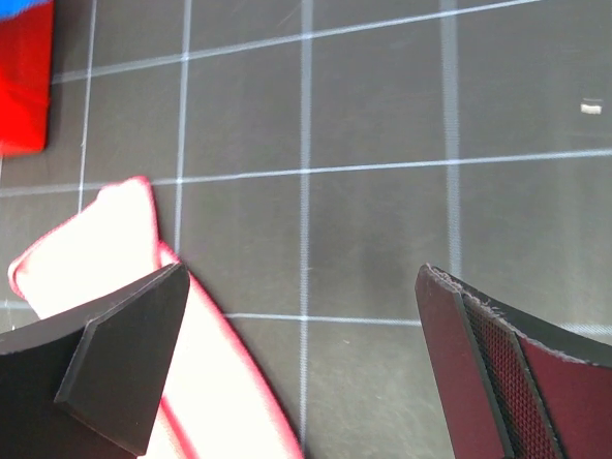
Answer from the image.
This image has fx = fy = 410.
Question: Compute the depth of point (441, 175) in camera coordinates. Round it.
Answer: 27 cm

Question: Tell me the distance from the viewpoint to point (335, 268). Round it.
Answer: 29 cm

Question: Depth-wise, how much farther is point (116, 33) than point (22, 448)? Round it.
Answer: 30 cm

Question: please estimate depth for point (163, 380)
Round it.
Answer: 13 cm

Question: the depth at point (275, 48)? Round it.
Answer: 32 cm

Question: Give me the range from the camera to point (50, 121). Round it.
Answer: 38 cm

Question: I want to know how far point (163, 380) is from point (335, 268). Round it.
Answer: 18 cm

